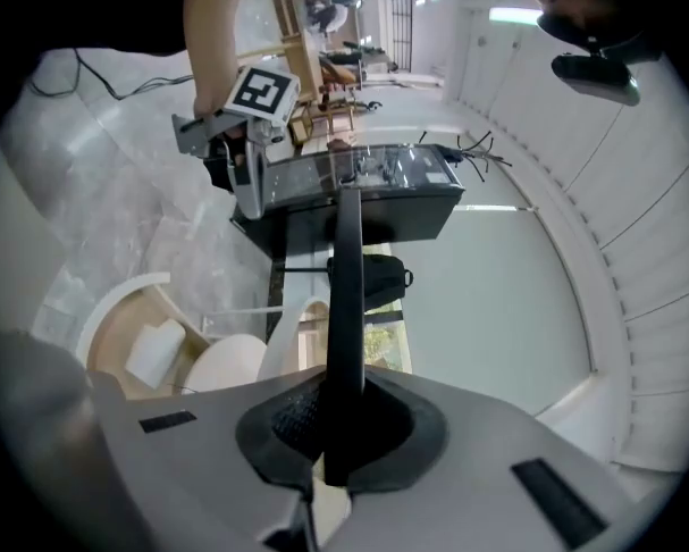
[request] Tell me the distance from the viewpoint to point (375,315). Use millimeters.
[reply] Roughly 1087 mm from the viewpoint.
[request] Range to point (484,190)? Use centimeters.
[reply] 139.9 cm, roughly.
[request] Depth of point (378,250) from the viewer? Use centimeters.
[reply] 113.6 cm.
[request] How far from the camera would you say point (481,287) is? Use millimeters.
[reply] Somewhere near 1022 mm.
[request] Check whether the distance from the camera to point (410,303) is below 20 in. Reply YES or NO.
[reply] NO.
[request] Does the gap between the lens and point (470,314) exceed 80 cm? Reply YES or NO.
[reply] YES.
